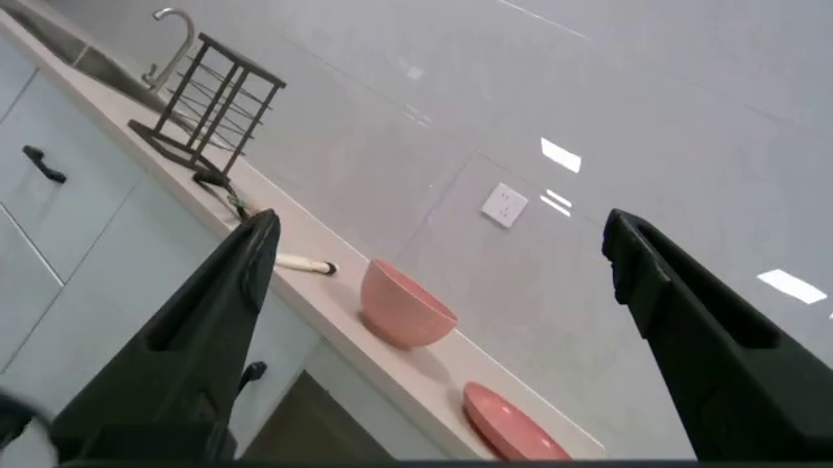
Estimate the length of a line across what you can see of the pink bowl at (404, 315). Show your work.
Physical span ≈ 11.7 cm
Endpoints: (362, 285), (437, 338)
Span in the image = √((437 - 362)² + (338 - 285)²) = 92 px
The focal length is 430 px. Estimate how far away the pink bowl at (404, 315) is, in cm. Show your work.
Depth = focal length × physical span / span in the image = 430 × 11.7 / 92 = 54.7 cm
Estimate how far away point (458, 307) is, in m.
1.025
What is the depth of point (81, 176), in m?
0.677
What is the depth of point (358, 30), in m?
1.265
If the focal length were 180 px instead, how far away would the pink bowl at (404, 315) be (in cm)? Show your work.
Depth = focal length × physical span / span in the image = 180 × 11.7 / 92 = 22.9 cm
